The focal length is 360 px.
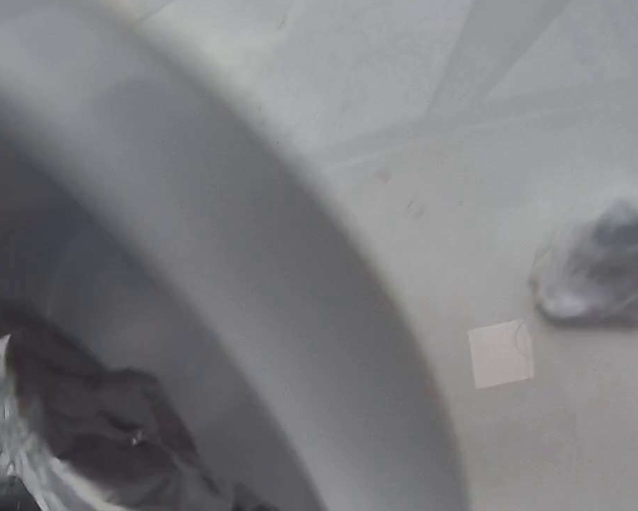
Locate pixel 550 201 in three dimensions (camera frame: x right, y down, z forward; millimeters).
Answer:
(146, -40, 224)

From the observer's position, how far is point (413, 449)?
0.230m

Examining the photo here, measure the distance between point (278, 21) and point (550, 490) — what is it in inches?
14.90

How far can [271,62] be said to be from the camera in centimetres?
23.5

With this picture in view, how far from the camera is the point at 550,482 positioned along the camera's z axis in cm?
22.6

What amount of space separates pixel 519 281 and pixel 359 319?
0.106 m

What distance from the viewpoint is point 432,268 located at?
23.5 cm

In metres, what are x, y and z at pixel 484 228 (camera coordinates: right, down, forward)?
(0.103, -0.020, 0.230)

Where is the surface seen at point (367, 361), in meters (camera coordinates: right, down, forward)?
(0.033, 0.067, 0.234)

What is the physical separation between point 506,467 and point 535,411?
0.156 feet

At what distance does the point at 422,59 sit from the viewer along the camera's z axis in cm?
22.4

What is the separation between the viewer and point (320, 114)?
23.6 cm

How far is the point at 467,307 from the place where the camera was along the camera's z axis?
9.20 inches

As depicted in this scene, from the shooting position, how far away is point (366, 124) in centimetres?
23.4

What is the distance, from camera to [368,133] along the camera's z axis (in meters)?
0.235

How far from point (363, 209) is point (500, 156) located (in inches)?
3.61

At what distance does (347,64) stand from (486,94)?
0.085 metres

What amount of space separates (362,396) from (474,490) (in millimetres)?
122
